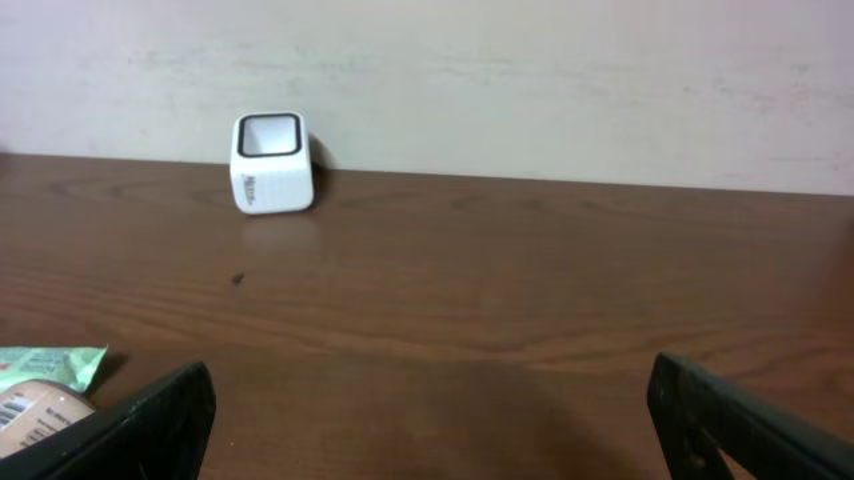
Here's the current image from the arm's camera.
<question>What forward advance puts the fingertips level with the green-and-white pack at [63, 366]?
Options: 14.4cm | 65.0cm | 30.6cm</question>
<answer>14.4cm</answer>
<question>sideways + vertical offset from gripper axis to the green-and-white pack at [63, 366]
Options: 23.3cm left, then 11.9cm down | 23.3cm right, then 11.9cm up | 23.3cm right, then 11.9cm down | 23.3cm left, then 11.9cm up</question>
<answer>23.3cm left, then 11.9cm down</answer>
